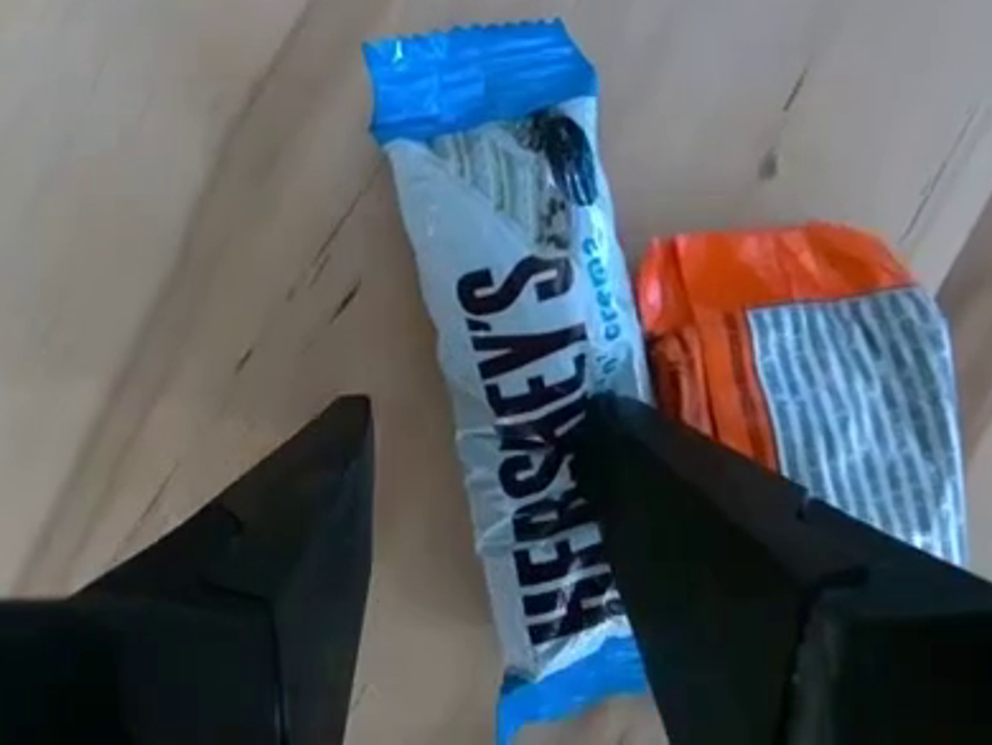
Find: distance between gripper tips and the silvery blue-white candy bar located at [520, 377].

1.6 cm

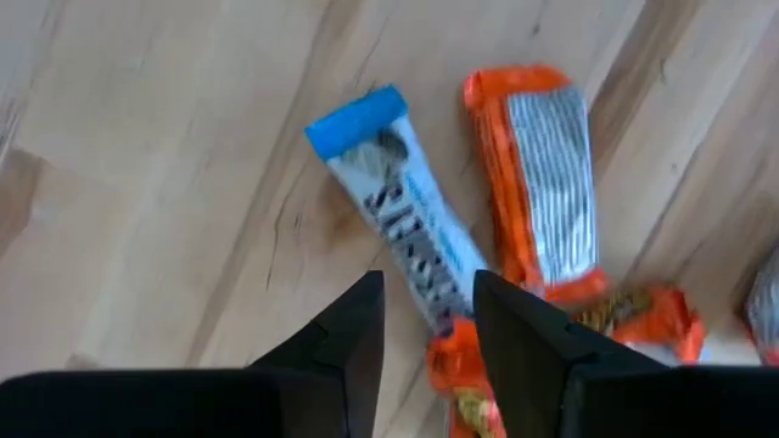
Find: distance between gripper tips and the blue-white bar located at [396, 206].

3.3 cm

